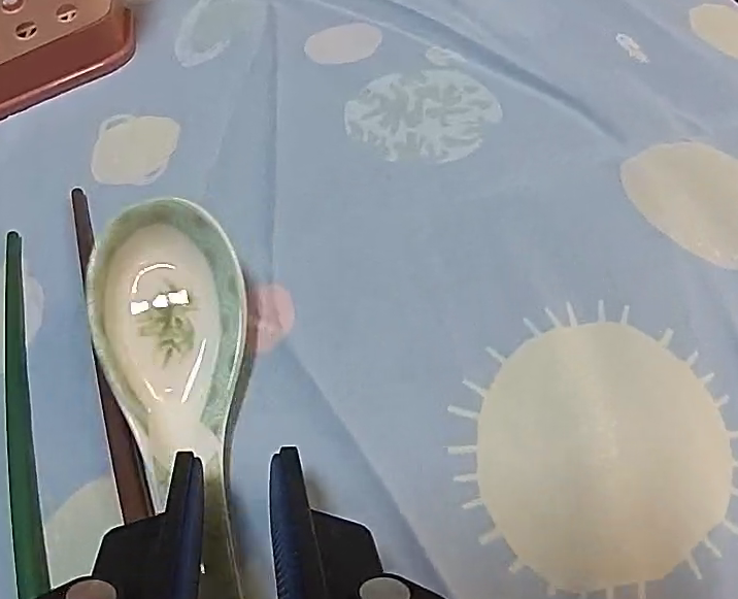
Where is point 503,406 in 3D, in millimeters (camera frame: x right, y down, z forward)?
(30, 23, 138)

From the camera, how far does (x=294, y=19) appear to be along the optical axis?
24.9 cm

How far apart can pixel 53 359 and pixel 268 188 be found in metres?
0.080

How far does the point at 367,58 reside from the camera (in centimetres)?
22.3

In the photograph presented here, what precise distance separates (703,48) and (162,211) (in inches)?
8.36

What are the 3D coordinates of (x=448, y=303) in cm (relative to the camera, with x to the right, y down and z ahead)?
(2.0, 0.1, 15.6)

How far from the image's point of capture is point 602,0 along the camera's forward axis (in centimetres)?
24.1

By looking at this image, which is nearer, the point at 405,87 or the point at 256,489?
the point at 256,489

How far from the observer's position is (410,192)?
0.589 ft

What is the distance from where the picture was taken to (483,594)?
0.114 m

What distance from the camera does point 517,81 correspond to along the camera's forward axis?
207 millimetres

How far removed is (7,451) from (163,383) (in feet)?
0.152

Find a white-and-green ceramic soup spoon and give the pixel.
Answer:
(169,325)

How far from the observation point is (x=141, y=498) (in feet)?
0.430

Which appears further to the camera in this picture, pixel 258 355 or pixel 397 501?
pixel 258 355

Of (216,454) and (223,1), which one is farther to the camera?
(223,1)

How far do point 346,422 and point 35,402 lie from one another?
0.082 metres

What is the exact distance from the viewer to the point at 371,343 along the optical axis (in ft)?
0.494

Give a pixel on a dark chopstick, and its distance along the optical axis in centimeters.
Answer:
(119,441), 14.0 centimeters
